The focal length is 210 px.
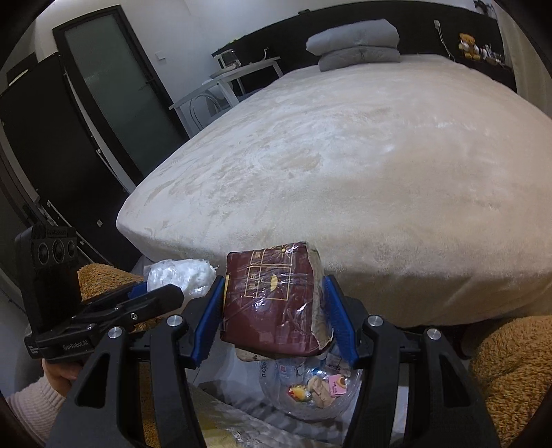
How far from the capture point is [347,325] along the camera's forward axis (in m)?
0.075

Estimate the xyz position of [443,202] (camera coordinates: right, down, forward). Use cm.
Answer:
(18.4, -2.9, 17.3)

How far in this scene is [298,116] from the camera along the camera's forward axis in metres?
0.481

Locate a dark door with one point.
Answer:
(114, 86)

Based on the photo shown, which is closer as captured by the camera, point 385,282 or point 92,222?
point 385,282

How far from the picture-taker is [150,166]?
1.382m

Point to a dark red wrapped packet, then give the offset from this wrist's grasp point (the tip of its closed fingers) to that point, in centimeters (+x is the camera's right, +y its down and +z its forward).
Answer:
(272,299), offset (-0.1, -0.4, -3.5)

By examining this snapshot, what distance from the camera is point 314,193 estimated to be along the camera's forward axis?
261 millimetres

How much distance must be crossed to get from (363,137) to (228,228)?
253 mm

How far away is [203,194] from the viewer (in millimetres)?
375

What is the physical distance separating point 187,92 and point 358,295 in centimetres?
209.3

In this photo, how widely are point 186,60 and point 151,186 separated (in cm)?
182.8

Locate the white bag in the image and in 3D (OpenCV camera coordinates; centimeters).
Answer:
[179,272], at (-7.3, 3.4, 15.2)

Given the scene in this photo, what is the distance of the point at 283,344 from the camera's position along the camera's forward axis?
0.268ft

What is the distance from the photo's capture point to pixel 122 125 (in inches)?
44.01

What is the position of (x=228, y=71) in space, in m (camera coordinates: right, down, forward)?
(-0.295, -1.037, 1.088)

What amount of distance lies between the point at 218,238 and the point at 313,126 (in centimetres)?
29.2

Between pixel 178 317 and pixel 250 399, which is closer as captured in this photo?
pixel 178 317

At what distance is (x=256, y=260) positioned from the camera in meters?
0.111

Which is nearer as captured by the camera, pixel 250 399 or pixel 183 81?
pixel 250 399
